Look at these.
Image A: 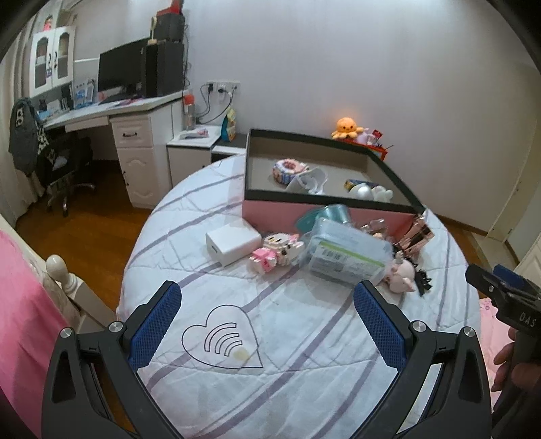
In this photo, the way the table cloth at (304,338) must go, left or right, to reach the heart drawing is left.
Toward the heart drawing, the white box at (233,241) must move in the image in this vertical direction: down.
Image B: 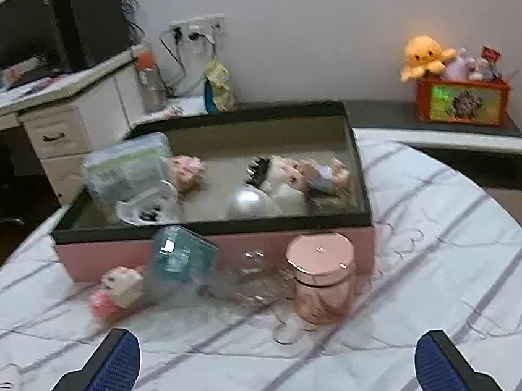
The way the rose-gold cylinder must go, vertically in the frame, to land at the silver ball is up.
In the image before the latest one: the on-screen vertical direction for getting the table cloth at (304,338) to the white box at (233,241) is up
